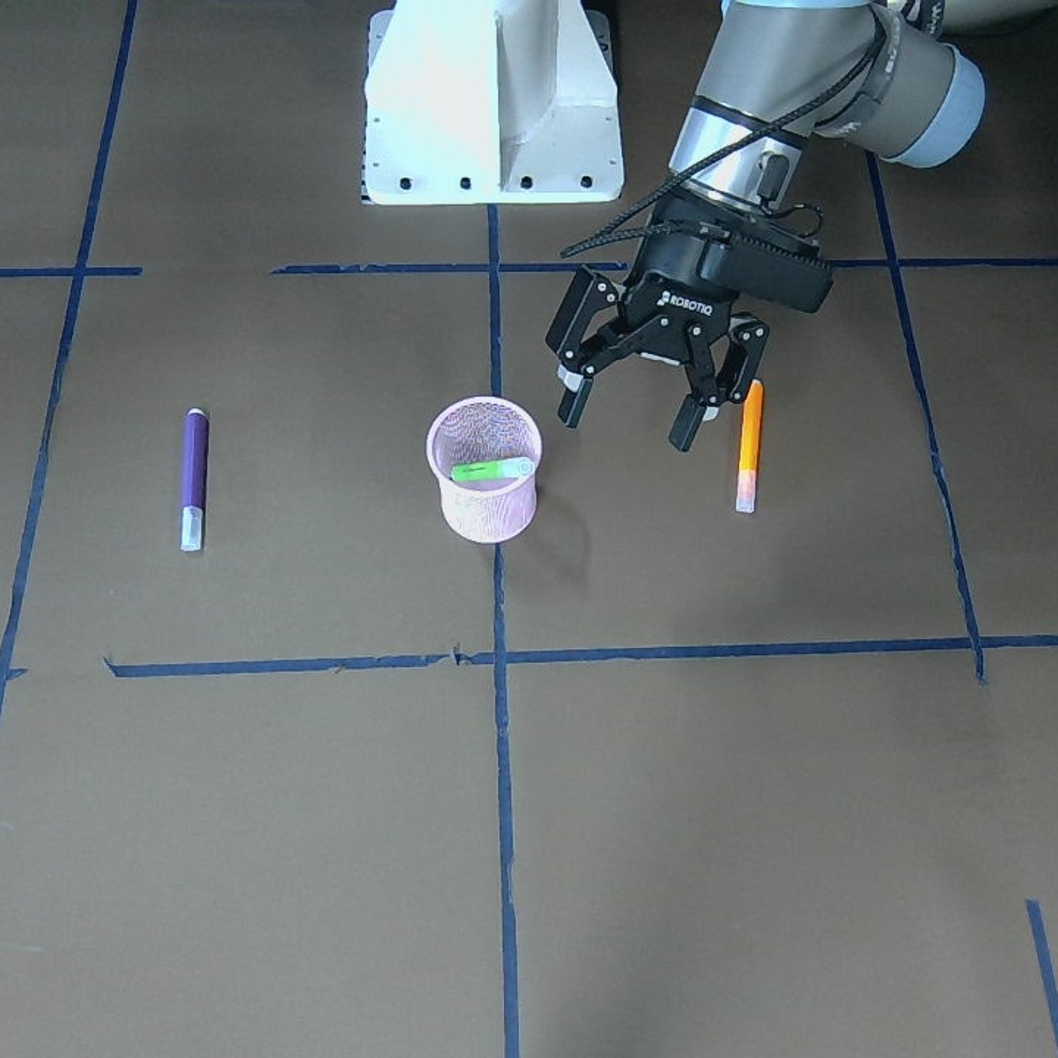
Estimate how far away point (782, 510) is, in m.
0.903
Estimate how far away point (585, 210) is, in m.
1.025
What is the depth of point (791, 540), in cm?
88.8
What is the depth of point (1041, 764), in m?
0.817
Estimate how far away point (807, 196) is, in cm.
105.8
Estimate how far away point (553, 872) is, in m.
0.767
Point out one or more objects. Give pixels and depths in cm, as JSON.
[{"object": "purple highlighter pen", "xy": [196, 422], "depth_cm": 90.2}, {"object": "pink mesh pen holder", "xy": [482, 448], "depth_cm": 89.6}]
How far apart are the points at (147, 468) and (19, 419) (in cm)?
13.3
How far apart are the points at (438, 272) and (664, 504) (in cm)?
32.6
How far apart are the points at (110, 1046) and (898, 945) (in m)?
0.569
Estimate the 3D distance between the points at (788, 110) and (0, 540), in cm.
70.7
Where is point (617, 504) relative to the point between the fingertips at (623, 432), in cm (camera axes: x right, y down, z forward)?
0.4, 4.5, 17.7
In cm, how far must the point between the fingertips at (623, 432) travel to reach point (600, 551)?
18.6
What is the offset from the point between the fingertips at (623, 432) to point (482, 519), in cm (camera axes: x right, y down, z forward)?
-11.1, 5.9, 13.7
